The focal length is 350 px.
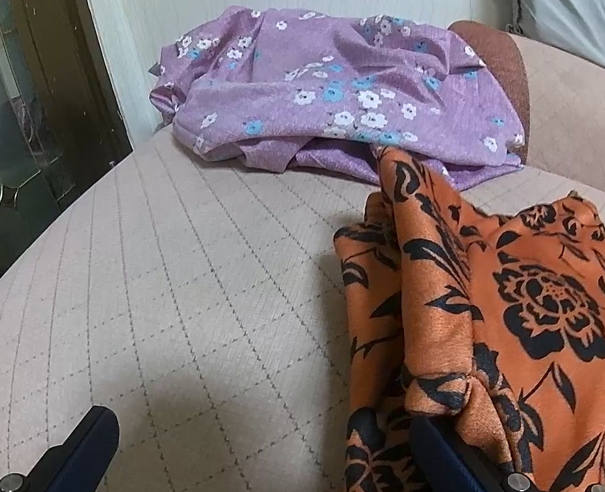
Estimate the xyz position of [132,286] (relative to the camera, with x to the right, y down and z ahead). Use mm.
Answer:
(-135, 29, 250)

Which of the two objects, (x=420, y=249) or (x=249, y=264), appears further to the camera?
(x=249, y=264)

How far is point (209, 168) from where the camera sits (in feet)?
1.36

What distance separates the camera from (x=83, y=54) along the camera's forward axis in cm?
69.1

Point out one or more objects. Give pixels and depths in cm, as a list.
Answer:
- pink quilted cushion (178, 317): 22.0 cm
- purple flowered garment (336, 92): 34.3 cm

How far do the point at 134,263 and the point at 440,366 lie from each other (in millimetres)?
261

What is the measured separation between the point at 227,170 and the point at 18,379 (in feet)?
1.04

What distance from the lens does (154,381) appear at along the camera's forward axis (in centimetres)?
17.8

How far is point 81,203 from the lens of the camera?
404mm

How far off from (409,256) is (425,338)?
3.5 centimetres

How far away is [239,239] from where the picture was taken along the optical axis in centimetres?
28.8

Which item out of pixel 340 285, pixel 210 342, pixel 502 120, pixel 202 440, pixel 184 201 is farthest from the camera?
pixel 502 120

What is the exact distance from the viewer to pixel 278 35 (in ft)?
1.67

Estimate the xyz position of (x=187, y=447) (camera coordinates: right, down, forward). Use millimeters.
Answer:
(-57, 99, 144)

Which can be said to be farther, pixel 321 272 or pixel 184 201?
pixel 184 201

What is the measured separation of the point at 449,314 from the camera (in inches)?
4.05

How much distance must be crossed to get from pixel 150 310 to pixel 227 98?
0.929ft

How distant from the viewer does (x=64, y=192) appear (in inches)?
28.45
